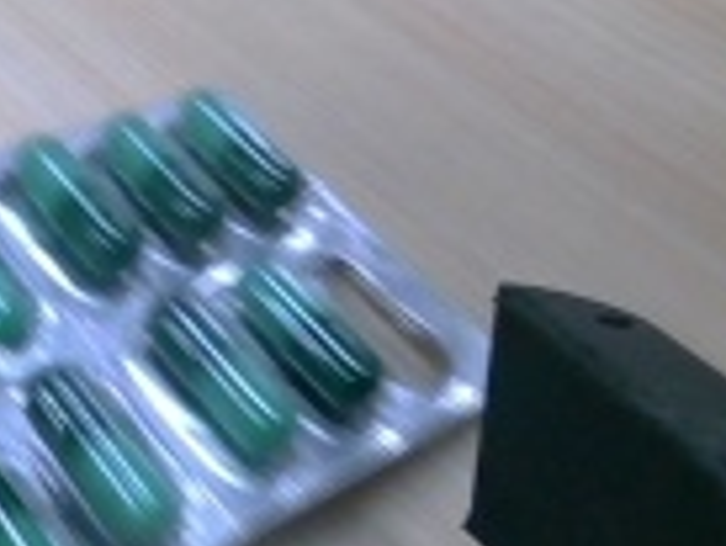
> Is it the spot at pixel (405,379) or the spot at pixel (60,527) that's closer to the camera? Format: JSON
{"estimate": "spot at pixel (60,527)"}
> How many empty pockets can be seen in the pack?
One
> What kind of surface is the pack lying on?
It is lying on a light brown surface that looks like wood.
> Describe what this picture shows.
A blurry close-up shows a clear and silvery pack of green capsules, with a dark gripper part at the lower right.
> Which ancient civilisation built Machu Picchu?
The Inca
